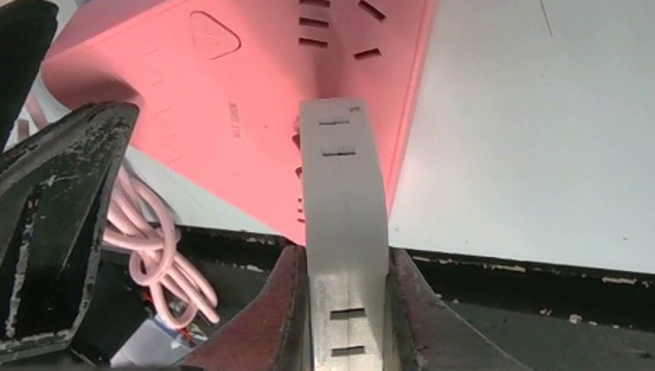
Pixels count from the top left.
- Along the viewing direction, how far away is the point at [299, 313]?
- 10.8 centimeters
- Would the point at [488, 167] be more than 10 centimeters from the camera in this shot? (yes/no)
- yes
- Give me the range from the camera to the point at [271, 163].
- 20.0 centimeters
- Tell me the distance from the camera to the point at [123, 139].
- 18.9 centimeters
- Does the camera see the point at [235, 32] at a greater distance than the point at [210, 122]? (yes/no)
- no
